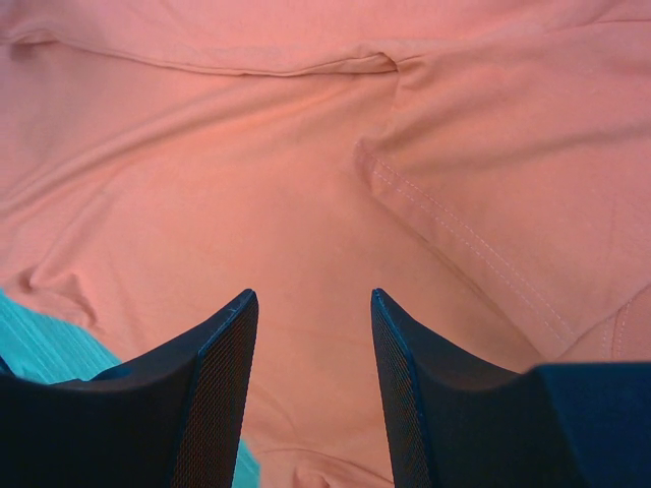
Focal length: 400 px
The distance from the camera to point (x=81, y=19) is 31.8 centimetres.
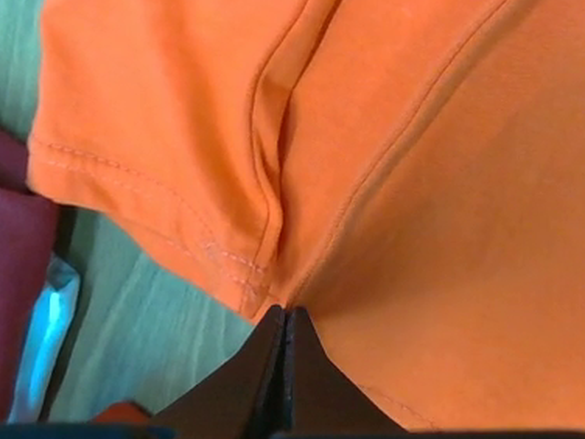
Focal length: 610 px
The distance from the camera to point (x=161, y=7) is 18.2 centimetres.
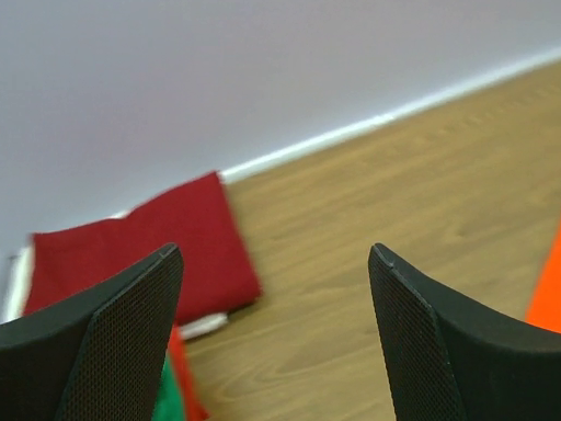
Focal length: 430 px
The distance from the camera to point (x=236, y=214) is 60.0 centimetres.
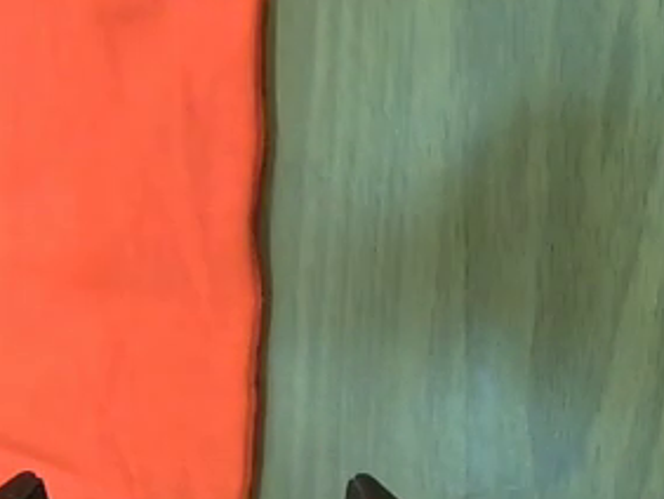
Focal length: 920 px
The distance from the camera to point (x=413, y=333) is 19.6 centimetres.
